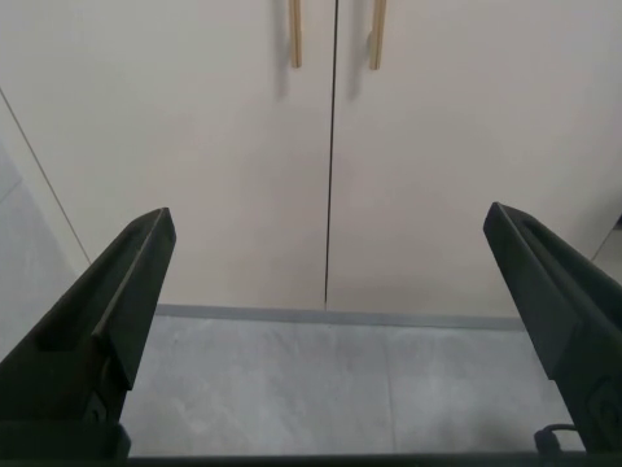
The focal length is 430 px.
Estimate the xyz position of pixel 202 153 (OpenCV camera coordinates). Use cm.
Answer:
(-13.9, -10.0, 53.2)

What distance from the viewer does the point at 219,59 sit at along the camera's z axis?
451mm

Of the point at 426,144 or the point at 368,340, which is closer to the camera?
the point at 426,144

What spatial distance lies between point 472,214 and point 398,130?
17.4 centimetres

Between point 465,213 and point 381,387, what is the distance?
350 millimetres

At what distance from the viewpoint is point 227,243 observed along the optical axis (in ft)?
2.087

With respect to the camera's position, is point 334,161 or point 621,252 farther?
point 621,252

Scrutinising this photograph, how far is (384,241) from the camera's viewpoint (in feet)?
2.056

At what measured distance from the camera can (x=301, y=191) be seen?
0.568 meters

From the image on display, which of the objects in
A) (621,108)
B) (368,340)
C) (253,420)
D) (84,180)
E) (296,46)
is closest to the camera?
(296,46)

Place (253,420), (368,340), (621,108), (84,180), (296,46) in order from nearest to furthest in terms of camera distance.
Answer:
(296,46) → (621,108) → (84,180) → (253,420) → (368,340)

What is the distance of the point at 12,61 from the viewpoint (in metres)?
0.460

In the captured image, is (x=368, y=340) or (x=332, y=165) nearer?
(x=332, y=165)

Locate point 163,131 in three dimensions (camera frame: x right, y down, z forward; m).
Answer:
(-0.182, -0.124, 0.512)

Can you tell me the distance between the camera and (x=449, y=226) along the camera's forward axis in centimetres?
60.3

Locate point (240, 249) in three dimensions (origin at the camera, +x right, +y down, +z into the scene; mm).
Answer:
(-110, 26, 644)

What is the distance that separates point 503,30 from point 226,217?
0.404 m

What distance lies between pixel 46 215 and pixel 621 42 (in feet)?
2.446

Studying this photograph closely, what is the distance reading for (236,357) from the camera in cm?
78.4

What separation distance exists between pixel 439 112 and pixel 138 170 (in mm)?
386

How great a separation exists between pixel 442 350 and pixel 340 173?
446mm

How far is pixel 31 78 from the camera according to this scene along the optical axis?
0.472m

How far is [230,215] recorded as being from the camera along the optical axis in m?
0.600
